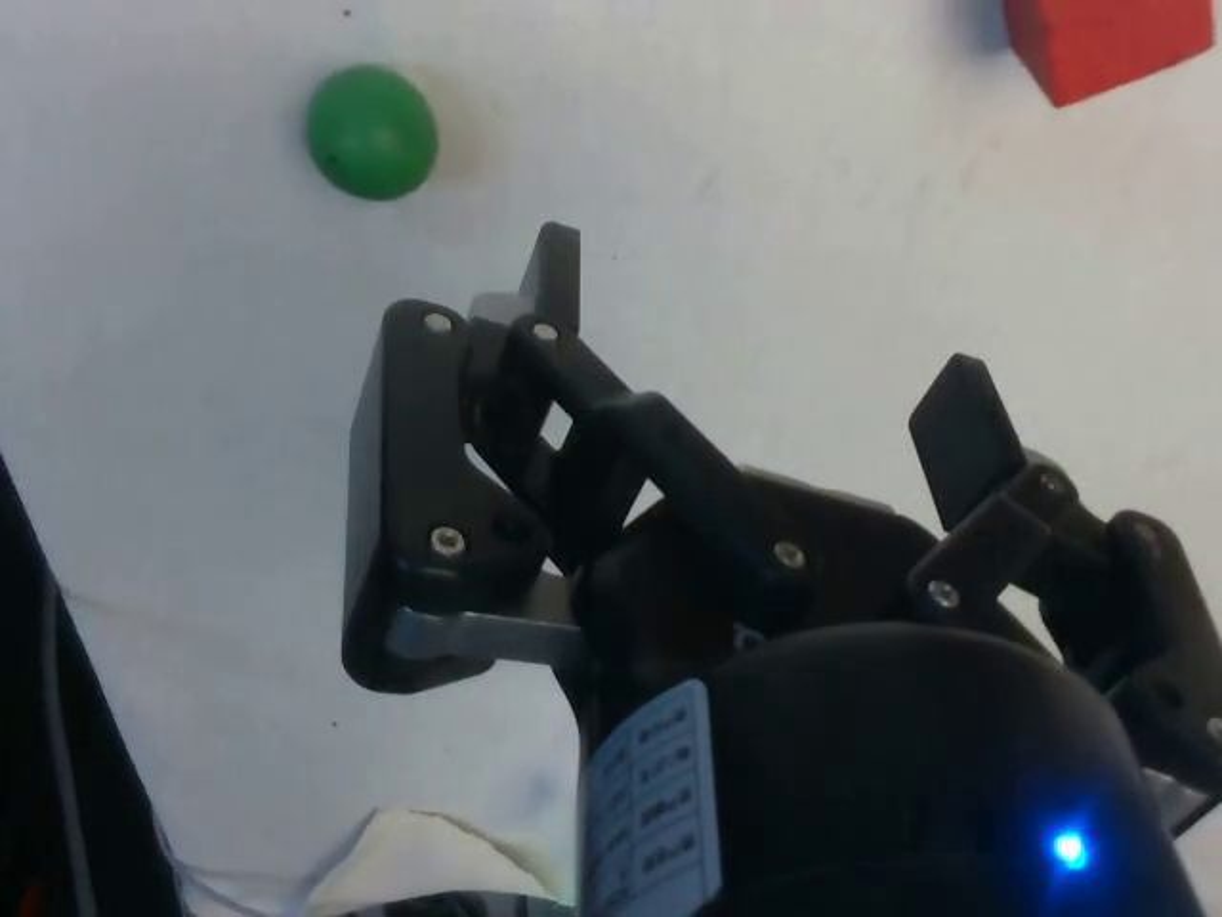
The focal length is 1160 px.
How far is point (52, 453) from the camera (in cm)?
52.0
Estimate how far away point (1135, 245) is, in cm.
46.2
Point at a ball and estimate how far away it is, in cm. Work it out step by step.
Location: (373, 128)
Edge pixels: (309, 141), (435, 123)
Size in the image = √((435 - 309)² + (141 - 123)²) = 127 px
Physical size ≈ 4.2 cm
Distance from the camera = focal length × physical size / size in the image = 1160 × 4.2 / 127 = 38.4 cm
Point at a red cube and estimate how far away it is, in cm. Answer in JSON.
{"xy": [1104, 44], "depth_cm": 35.5}
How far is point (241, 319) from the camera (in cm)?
47.3
